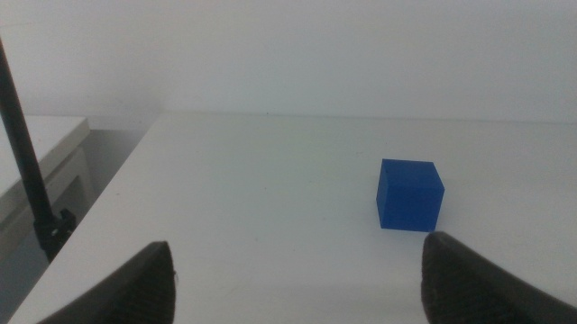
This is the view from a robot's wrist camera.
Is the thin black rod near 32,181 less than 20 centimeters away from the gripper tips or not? No.
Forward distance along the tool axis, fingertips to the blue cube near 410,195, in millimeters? 232 millimeters.
